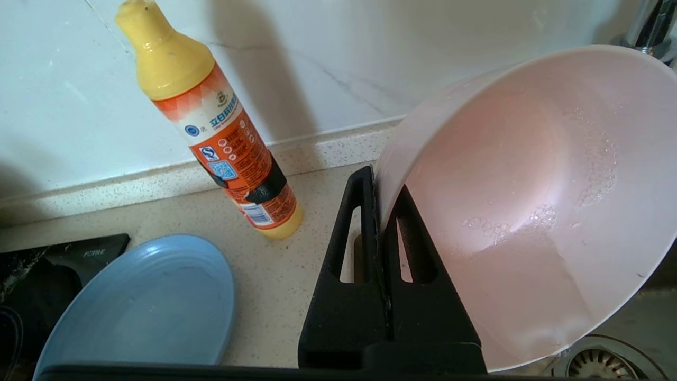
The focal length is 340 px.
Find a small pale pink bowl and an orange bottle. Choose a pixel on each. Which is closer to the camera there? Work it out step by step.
Small pale pink bowl: pixel (529, 201), depth ≈ 18.1 cm
Orange bottle: pixel (222, 132), depth ≈ 27.4 cm
Compare the depths: 18.1 < 27.4
Closer to the camera: small pale pink bowl
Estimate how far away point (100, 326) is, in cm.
35.6
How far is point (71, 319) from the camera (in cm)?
35.6
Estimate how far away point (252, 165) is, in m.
0.309
